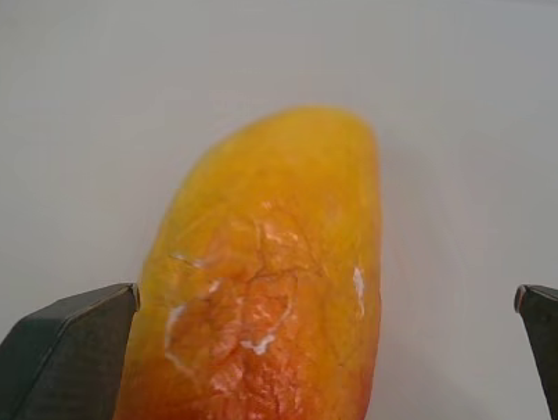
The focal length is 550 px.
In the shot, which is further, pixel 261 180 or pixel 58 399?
pixel 261 180

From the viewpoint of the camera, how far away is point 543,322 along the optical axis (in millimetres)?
92

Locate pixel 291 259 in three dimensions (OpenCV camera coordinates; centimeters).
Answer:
(0.2, 1.0, 10.8)

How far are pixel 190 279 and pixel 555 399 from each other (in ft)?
0.225

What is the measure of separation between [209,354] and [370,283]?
0.128 feet

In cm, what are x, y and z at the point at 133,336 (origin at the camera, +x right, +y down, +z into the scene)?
(-2.7, 2.4, 10.1)

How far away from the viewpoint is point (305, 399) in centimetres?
9.7

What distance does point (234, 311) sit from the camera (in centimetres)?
10.2

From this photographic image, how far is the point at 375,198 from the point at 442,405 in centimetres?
5.1

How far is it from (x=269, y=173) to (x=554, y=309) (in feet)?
0.208

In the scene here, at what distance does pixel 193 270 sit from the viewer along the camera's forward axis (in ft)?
0.356

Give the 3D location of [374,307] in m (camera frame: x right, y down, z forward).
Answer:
(0.021, 0.021, 0.116)

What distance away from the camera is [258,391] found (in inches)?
3.70

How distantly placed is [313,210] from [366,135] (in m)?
0.035

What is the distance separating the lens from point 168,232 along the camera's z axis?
0.398 feet

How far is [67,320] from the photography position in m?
0.071

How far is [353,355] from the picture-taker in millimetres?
107

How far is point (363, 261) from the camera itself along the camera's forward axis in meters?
0.117

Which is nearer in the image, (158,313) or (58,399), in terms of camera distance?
(58,399)
